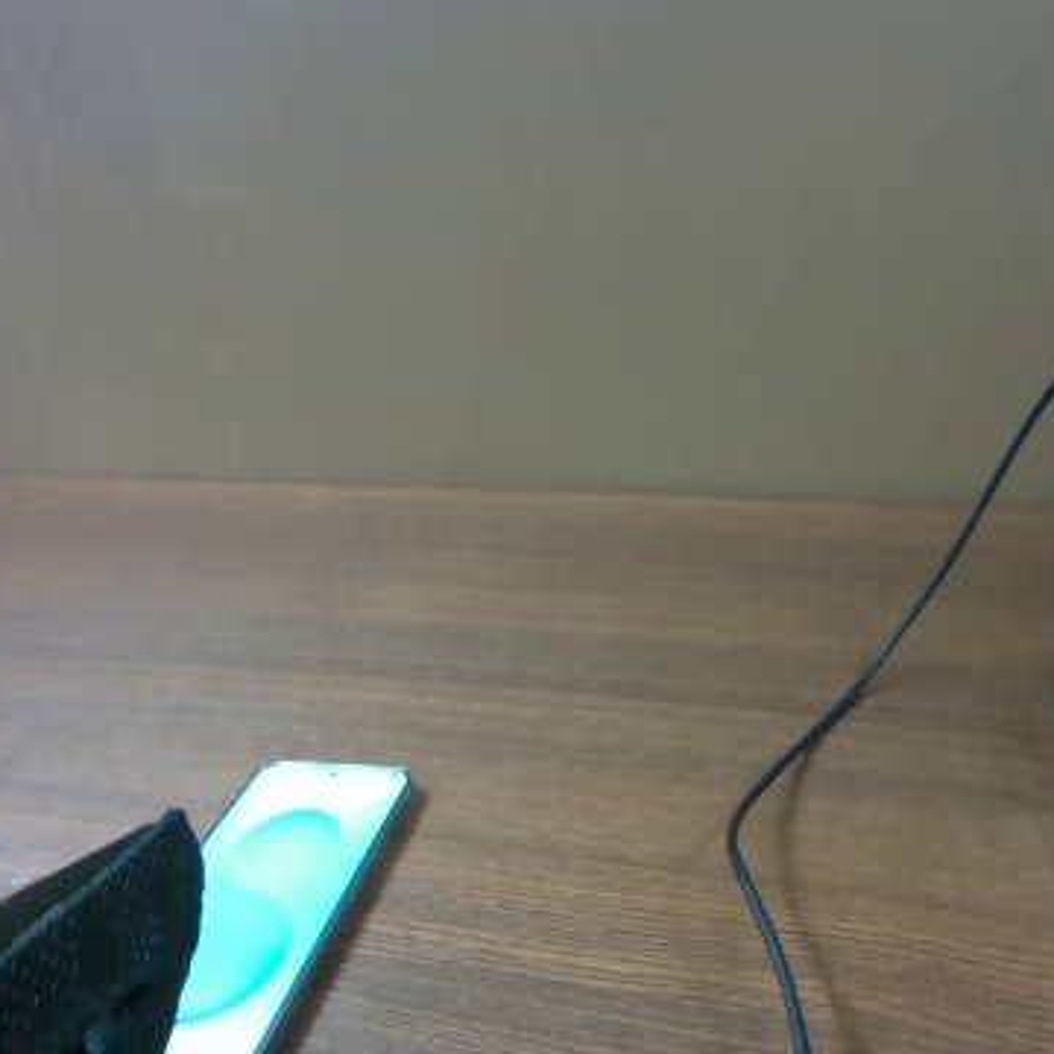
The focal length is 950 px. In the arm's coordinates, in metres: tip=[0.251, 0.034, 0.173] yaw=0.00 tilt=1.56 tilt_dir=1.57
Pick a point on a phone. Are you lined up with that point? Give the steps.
Phone: pixel (294, 844)
Spot straight below the gripper: below the picture
Offset right in the picture ≈ -0.145 m
Offset up in the picture ≈ 0.197 m
Picture right, in the arm's axes = (cos(yaw), sin(yaw)) = (cos(0.00), sin(0.00)) = (1.000, 0.000)
Picture up, in the arm's axes = (-sin(yaw), cos(yaw)) = (0.000, 1.000)
Move = offset right * picture right + offset up * picture up = -0.145 * (1.000, 0.000) + 0.197 * (0.000, 1.000) = (-0.145, 0.197) m
Goal = tip + move = (0.251, 0.034) + (-0.145, 0.197) = (0.106, 0.231) m
Length of the move = sqrt((-0.145)^2 + 0.197^2) = 0.245 m
Lined up (within 0.02 m)? 0.245 >= 0.02, so no
